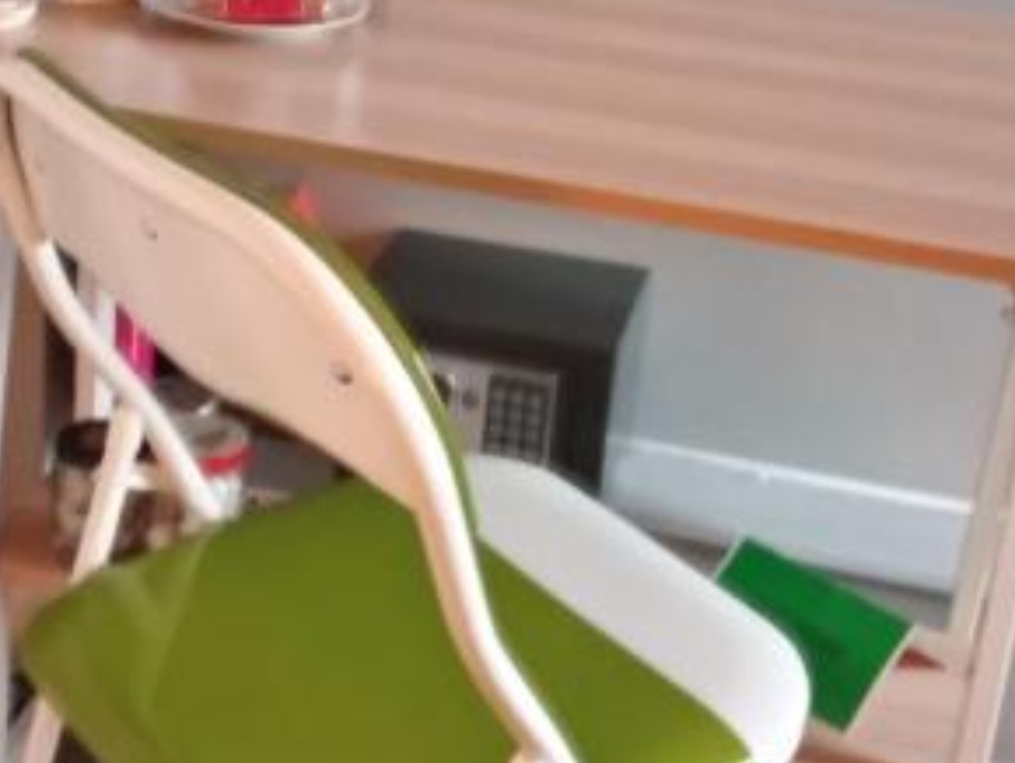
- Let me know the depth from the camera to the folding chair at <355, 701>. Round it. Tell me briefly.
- It's about 151 centimeters away.
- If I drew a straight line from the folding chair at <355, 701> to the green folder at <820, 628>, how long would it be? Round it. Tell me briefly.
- Somewhere around 37 centimeters.
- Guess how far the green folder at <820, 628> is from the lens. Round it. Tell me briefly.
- Approximately 175 centimeters.
